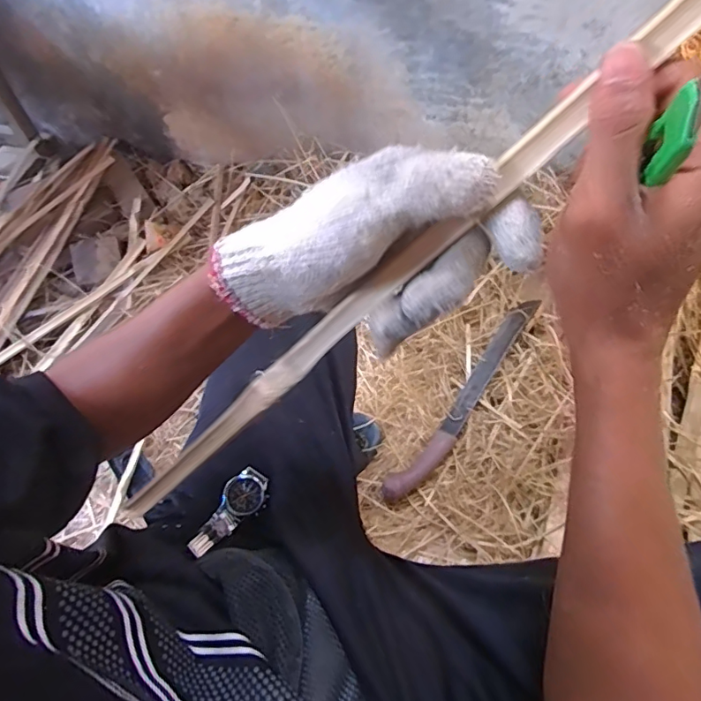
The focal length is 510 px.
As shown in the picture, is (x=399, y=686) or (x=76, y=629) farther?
(x=399, y=686)

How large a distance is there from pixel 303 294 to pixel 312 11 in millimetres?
775

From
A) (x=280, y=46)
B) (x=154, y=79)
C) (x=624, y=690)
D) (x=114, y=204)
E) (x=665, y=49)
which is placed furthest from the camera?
(x=114, y=204)

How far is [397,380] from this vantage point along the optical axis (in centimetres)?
88.9

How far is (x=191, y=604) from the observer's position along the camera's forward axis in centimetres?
40.8

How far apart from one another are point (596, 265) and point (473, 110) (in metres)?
0.838

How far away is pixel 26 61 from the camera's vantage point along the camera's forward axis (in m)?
1.117

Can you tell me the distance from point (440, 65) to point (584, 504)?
2.682ft

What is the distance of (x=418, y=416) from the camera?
84.3 cm

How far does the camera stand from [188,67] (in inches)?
39.74

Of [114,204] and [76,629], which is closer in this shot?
[76,629]

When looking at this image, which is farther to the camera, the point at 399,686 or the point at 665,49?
the point at 399,686

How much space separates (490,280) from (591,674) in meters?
0.764

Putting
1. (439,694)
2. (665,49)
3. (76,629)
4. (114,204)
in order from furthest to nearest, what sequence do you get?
1. (114,204)
2. (439,694)
3. (76,629)
4. (665,49)

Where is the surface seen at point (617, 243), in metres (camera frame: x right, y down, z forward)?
(0.101, -0.041, 0.194)

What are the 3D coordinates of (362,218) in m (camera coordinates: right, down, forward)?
(0.005, -0.056, 0.217)

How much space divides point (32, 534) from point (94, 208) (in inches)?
40.19

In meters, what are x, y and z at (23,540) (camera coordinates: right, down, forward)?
(-0.204, 0.118, 0.319)

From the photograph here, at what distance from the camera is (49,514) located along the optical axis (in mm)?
339

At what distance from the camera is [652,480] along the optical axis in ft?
0.741

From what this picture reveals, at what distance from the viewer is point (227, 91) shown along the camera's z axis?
1.022 metres

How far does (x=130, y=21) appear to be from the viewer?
944mm
